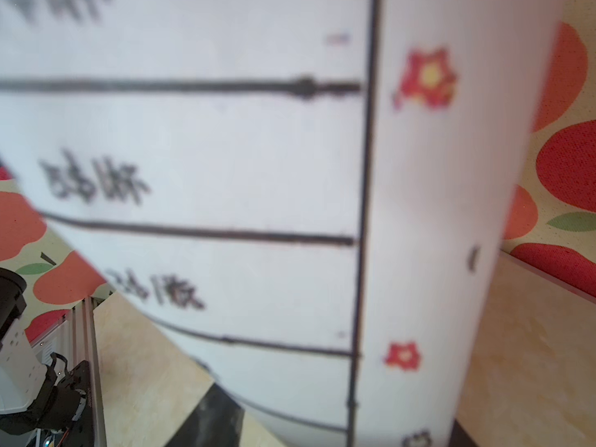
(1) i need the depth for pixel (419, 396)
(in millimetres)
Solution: 60 mm.
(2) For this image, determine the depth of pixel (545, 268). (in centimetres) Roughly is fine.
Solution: 44 cm.
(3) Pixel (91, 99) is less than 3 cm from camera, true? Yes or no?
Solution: No.
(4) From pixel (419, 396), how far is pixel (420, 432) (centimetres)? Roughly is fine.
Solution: 1 cm.
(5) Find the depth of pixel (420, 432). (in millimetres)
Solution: 63 mm.
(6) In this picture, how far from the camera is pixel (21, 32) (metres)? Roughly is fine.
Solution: 0.05 m.
